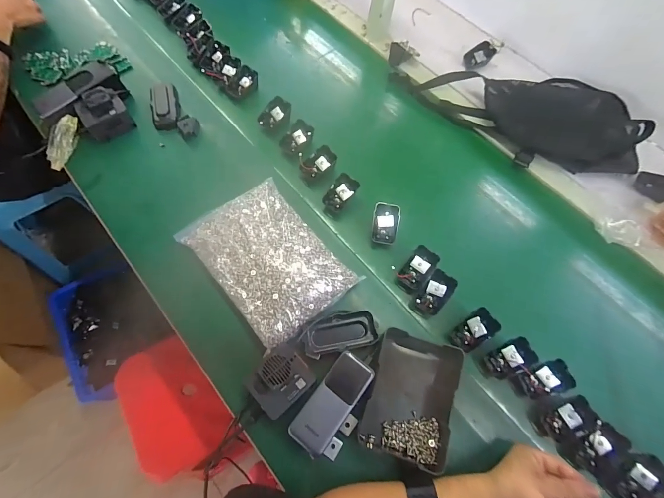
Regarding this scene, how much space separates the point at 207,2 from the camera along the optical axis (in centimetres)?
102.8

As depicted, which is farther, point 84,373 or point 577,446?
point 84,373

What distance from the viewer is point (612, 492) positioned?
0.450 metres

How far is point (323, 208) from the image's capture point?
24.01 inches

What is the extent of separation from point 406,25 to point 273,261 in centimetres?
72.9

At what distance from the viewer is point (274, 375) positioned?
17.45 inches

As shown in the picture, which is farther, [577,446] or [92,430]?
[92,430]

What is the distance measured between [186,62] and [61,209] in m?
0.966

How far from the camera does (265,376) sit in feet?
1.448

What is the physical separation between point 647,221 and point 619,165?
4.86 inches

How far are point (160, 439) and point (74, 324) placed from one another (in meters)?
0.612

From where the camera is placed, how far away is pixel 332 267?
1.694ft

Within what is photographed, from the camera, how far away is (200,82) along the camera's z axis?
71.8cm

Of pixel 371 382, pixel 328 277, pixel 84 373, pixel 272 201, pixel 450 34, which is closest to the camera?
pixel 371 382

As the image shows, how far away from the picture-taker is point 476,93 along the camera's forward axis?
2.336 feet

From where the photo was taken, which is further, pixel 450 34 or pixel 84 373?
pixel 84 373

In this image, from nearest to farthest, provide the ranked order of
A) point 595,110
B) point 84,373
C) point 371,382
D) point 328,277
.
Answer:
point 371,382 < point 328,277 < point 595,110 < point 84,373

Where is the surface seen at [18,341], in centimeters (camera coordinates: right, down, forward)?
(-93.3, 27.4, 98.7)

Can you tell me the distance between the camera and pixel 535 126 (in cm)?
64.2

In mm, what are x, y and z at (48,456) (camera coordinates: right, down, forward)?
(-889, 649, 1040)

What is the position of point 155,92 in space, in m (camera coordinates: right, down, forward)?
(-0.347, -0.308, 0.653)

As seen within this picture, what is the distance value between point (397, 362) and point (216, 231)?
0.353m

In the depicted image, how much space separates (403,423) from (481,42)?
833 mm
